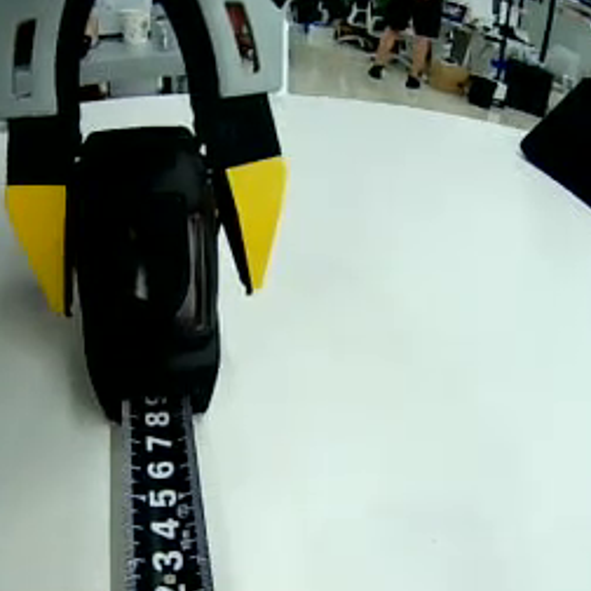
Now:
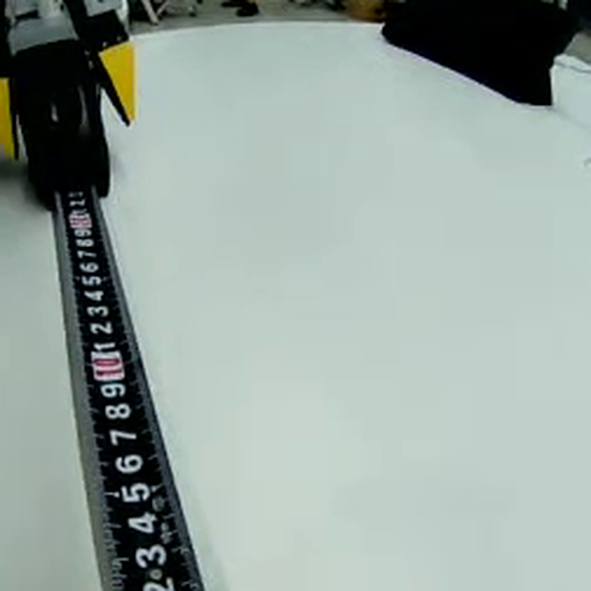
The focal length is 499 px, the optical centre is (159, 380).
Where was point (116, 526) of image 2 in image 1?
moved
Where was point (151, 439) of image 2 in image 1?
moved
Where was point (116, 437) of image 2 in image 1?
moved
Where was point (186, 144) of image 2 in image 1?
[312, 313]
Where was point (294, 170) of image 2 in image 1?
[459, 400]
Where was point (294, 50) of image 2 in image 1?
[427, 154]
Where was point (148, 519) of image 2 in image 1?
moved
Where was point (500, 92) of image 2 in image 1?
out of view
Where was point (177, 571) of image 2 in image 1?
moved
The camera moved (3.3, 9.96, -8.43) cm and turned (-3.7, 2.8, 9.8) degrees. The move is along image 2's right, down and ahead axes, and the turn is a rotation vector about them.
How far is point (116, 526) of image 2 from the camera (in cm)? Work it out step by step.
Same point in image 1: it moved, so can't triangulate
Depth ≈ 13.6 cm
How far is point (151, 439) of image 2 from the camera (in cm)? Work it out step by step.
Same point in image 1: it moved, so can't triangulate
Depth ≈ 15.3 cm
